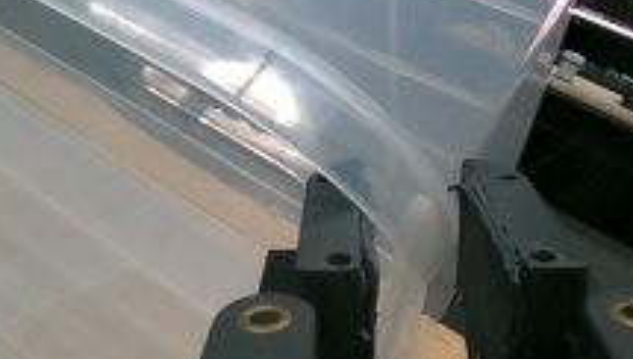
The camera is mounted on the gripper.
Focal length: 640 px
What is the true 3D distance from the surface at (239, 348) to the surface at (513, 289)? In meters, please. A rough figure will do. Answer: That's roughly 0.03 m.
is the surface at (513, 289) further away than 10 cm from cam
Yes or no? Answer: No.
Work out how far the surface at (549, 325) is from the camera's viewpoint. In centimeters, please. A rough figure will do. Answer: The camera is 8 cm from the surface at (549, 325).
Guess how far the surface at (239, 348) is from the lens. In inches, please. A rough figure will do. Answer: Depth: 3 in.
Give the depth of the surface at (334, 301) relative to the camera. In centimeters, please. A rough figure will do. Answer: Depth: 8 cm.
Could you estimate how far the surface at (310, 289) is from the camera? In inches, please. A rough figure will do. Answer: It's roughly 3 in from the lens.
